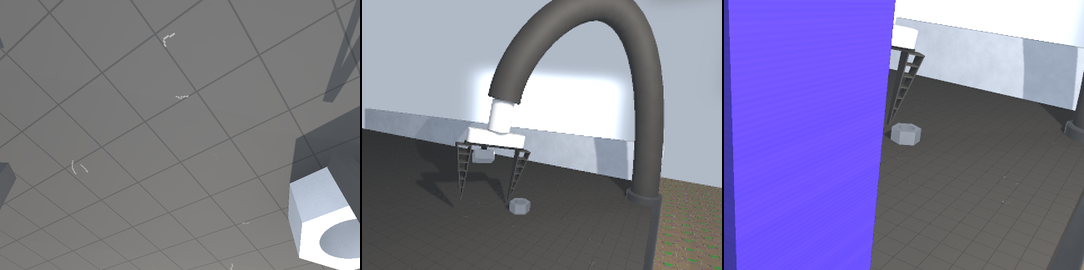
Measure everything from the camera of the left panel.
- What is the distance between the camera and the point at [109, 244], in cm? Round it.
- 16 cm
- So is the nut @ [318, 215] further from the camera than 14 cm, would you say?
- No
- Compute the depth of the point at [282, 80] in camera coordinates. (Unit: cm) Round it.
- 9 cm
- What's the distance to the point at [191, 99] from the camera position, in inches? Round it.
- 4 in
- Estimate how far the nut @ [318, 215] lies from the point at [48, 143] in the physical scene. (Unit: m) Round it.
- 0.11 m
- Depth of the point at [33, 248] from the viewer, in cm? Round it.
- 17 cm
